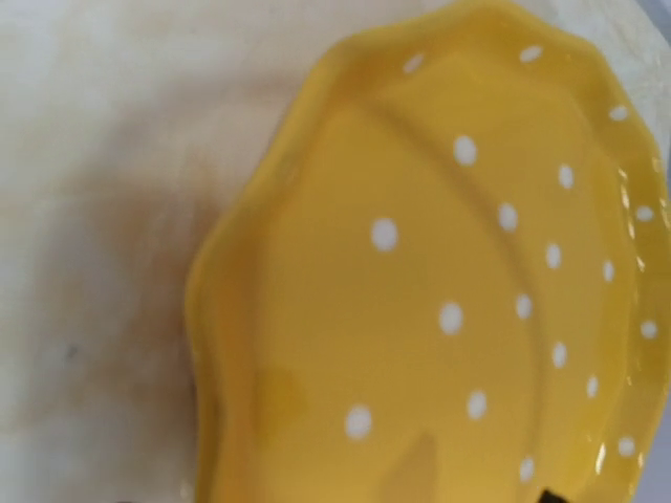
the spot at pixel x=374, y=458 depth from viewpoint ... 12.8 cm
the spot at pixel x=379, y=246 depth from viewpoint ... 12.9 cm
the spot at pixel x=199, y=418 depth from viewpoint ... 11.6 cm
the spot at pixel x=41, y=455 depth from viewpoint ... 9.9 cm
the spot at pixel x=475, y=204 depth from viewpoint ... 14.6 cm
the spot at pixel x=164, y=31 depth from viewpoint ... 10.7 cm
